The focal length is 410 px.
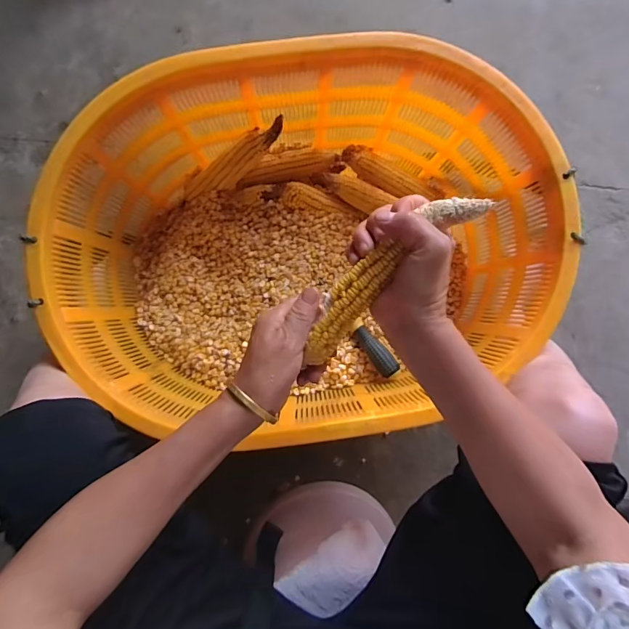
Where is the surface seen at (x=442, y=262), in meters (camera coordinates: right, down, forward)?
(0.096, -0.039, 0.306)

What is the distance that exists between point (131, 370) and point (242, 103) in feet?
1.279

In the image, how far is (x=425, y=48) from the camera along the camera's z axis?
1.603 ft

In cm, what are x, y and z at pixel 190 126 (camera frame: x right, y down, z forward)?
(-17.4, -26.5, 57.2)

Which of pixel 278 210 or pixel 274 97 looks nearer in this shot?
pixel 274 97

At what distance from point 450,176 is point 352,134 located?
0.175 metres

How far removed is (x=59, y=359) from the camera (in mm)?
463

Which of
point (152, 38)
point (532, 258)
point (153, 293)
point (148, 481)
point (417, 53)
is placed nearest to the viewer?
point (148, 481)

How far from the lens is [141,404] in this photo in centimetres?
49.1

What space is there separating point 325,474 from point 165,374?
0.393 meters

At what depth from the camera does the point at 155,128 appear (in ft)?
1.777

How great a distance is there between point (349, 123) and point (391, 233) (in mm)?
392

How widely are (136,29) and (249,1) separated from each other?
9.13 inches

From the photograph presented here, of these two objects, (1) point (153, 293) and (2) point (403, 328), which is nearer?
(2) point (403, 328)

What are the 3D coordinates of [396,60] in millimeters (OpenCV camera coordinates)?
(101, -315, 504)

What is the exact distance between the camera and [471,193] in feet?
2.115

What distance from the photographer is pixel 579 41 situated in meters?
0.844

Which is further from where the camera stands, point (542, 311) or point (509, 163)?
point (509, 163)

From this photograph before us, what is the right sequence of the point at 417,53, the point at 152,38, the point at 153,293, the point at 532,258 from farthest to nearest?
the point at 152,38
the point at 153,293
the point at 532,258
the point at 417,53

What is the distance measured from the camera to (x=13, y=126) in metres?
0.822

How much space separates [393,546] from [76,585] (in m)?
0.346

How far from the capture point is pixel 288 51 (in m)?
0.495

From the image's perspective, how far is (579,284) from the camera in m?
0.800
